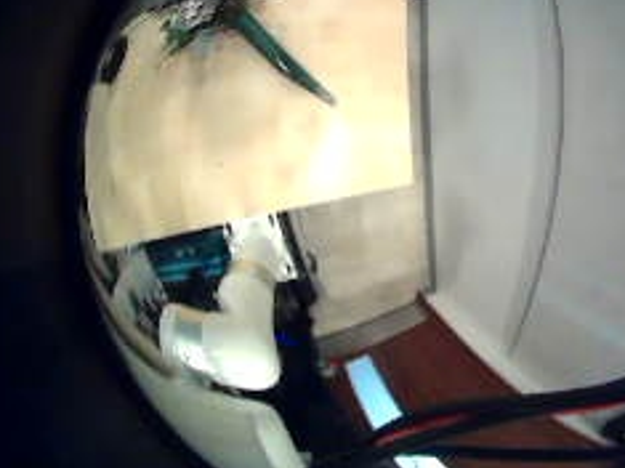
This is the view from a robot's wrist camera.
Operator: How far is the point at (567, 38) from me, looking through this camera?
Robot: 3.0cm or so.
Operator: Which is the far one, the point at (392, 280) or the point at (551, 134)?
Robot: That's the point at (392, 280).
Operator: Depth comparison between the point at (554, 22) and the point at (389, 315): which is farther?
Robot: the point at (389, 315)
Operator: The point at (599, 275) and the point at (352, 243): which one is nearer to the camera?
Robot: Going with the point at (599, 275).
